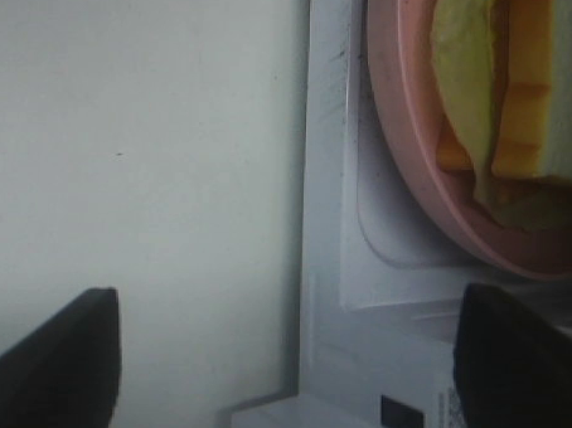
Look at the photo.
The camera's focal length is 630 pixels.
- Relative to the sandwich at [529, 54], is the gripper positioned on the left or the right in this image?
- Left
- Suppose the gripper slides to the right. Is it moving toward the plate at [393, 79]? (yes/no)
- Yes
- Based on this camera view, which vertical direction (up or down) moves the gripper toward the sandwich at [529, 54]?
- Up
